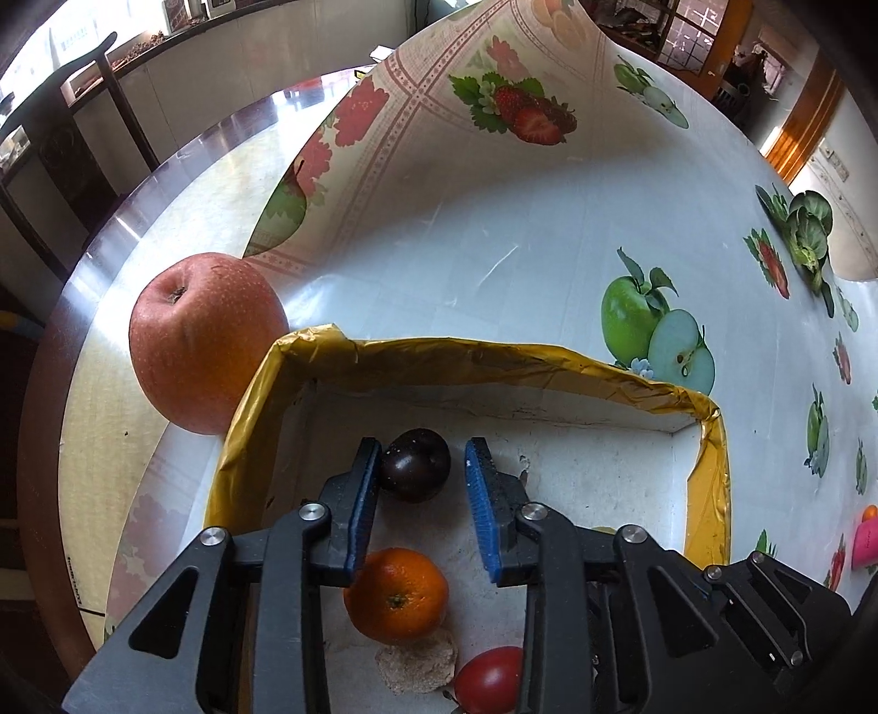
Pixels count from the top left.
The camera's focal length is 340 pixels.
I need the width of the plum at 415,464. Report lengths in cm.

The plum at 415,464: about 2.3 cm.

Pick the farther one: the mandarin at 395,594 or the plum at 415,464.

The plum is further.

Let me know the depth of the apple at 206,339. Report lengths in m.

0.091 m, roughly.

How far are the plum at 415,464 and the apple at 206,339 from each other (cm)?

It's about 7.9 cm.

